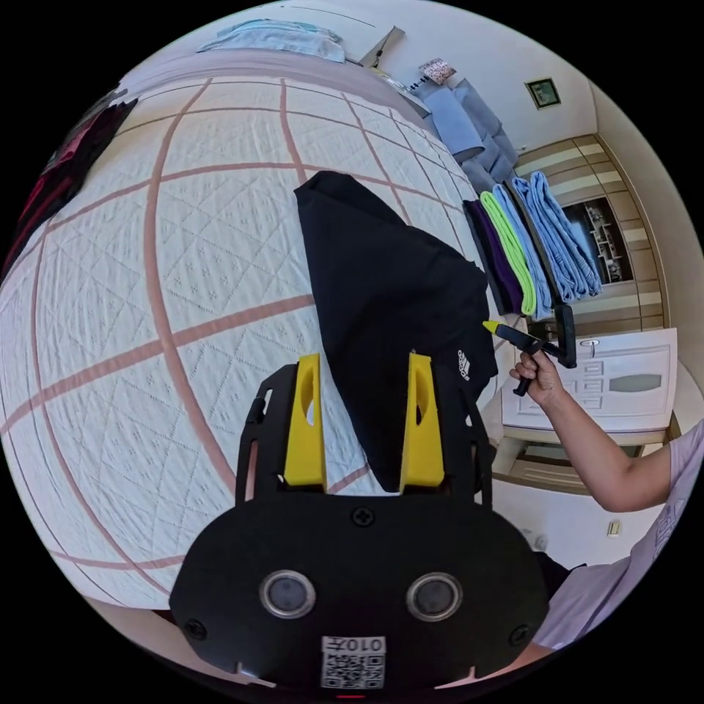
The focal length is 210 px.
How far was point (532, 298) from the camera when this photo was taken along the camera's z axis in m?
0.399

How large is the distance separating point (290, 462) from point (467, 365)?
292mm

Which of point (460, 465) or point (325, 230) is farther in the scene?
point (325, 230)

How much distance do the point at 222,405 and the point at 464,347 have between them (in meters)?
0.308

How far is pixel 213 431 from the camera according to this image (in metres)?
0.136

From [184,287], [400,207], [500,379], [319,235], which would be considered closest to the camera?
[184,287]

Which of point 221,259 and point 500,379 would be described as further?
point 500,379

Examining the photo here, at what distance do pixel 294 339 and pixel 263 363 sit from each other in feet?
0.117

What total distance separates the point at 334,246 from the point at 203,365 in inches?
6.21

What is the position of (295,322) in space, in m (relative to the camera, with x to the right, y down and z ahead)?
(-0.054, -0.034, 0.184)

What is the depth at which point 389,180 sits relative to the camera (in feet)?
0.949

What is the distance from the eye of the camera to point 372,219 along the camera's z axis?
20.5 centimetres

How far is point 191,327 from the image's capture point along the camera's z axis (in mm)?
134

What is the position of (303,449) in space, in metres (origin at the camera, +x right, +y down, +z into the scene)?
(-0.019, 0.034, 0.070)

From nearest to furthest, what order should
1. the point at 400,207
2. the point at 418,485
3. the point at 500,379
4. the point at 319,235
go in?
the point at 418,485 < the point at 319,235 < the point at 400,207 < the point at 500,379

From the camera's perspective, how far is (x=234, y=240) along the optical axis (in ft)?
0.508

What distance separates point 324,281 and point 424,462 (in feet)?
0.538

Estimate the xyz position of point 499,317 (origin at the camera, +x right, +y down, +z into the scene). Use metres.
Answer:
(0.401, -0.115, 0.480)

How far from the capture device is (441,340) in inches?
9.92

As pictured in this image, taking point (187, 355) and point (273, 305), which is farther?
point (273, 305)

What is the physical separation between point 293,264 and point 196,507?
244mm

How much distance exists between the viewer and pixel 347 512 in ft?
0.154

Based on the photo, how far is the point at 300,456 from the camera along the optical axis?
6.8 centimetres
